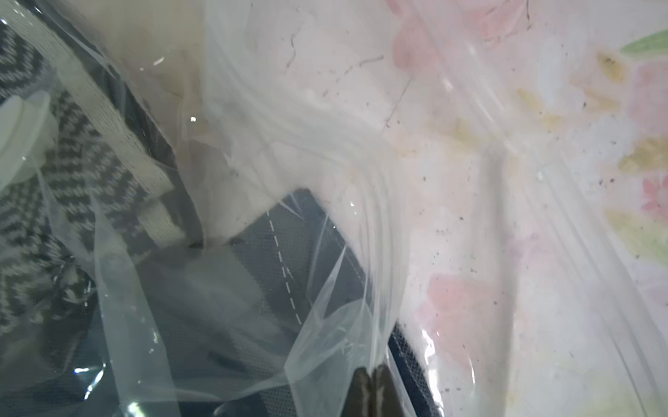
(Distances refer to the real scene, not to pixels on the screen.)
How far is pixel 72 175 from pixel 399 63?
201mm

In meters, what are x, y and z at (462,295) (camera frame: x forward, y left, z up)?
(0.190, -0.082, -0.052)

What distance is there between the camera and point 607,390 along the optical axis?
167mm

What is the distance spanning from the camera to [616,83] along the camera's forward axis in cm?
17.7

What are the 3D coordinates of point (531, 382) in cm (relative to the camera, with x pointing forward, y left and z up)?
(17.7, -12.1, -10.0)

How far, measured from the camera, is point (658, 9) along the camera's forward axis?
17.4 centimetres

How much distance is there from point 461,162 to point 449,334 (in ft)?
0.34

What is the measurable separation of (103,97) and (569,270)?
29.1cm

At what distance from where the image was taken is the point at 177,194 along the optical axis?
8.42 inches

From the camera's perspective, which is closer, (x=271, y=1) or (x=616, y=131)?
(x=616, y=131)

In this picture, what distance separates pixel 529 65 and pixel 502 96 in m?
0.03

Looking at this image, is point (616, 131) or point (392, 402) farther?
point (616, 131)

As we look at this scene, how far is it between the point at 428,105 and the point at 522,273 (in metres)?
0.12

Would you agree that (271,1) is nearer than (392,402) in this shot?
No

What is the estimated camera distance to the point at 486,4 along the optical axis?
19.8cm

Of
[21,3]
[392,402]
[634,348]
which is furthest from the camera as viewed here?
[21,3]

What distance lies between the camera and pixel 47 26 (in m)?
0.19

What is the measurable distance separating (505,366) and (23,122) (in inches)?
11.31

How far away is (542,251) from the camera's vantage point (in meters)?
0.18

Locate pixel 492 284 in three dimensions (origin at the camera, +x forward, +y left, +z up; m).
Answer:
(0.186, -0.101, -0.045)

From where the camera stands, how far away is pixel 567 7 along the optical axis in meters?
0.19

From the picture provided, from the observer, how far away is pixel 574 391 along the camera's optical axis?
171 millimetres

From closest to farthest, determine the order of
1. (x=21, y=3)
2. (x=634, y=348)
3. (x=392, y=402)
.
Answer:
(x=392, y=402)
(x=634, y=348)
(x=21, y=3)
